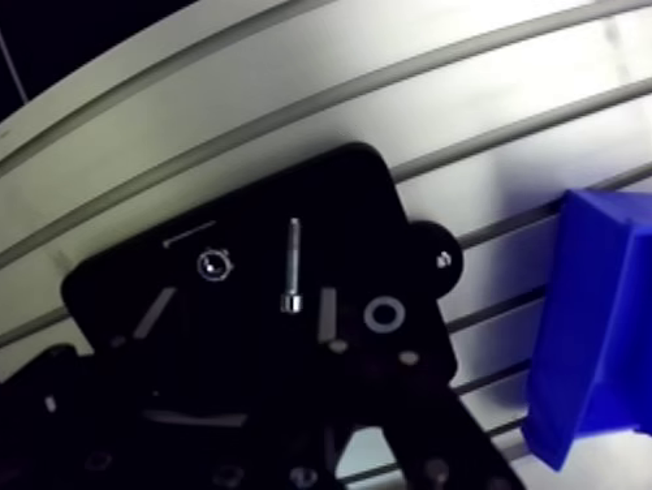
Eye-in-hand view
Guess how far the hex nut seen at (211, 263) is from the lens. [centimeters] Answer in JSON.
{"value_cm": 26.2}
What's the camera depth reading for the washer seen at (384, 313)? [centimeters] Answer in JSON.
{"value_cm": 27.6}
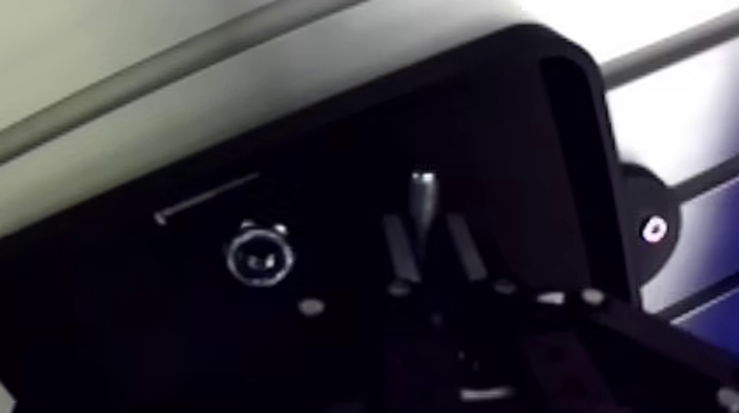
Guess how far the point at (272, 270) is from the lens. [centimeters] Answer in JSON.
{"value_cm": 18.4}
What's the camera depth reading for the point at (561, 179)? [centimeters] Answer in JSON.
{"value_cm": 18.7}
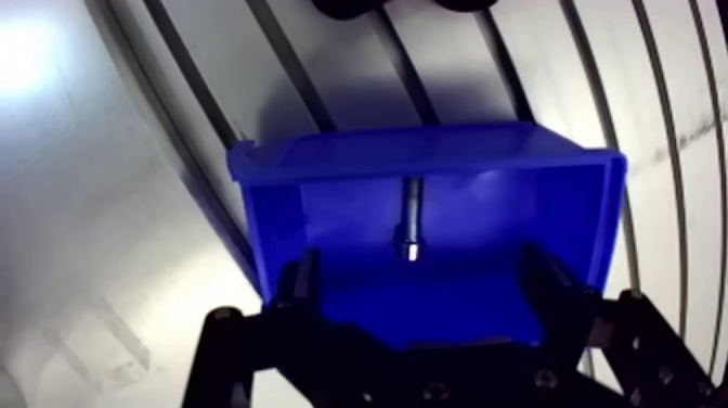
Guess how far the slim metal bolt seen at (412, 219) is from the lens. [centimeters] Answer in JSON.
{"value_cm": 22.1}
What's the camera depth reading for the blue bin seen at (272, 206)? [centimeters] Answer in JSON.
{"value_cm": 20.0}
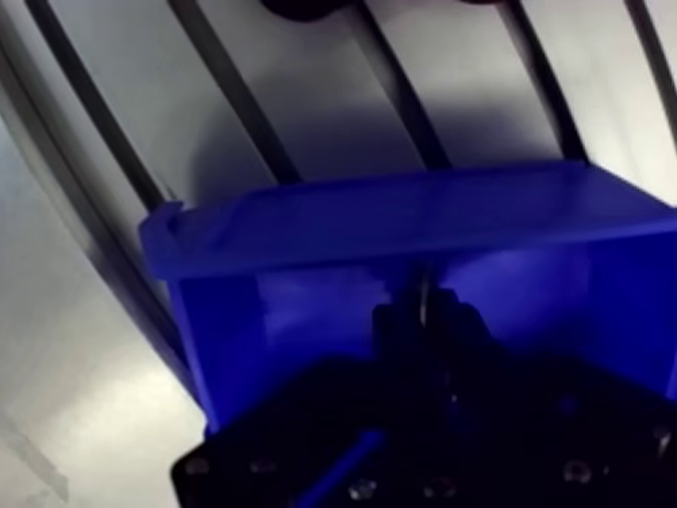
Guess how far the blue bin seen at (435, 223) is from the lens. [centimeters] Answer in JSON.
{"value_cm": 12.6}
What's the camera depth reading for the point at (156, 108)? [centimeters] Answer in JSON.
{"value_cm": 17.6}
